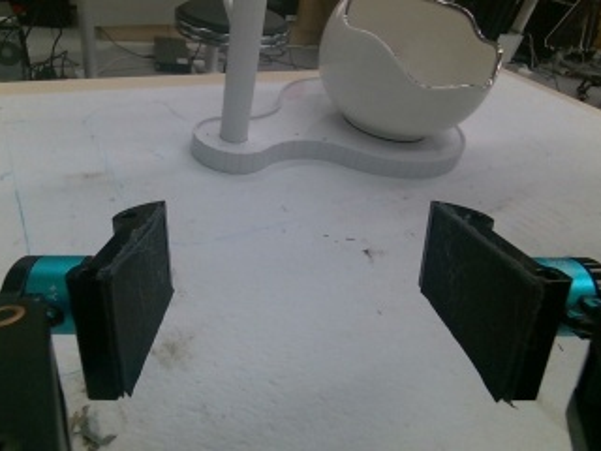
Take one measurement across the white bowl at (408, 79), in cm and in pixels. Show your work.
Real span ≈ 13.2 cm
Edges: (320, 70), (498, 70)
Apparent span = 498 − 320 = 178 px
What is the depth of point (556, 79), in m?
2.868
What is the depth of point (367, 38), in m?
0.273
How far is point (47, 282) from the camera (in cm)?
7.8
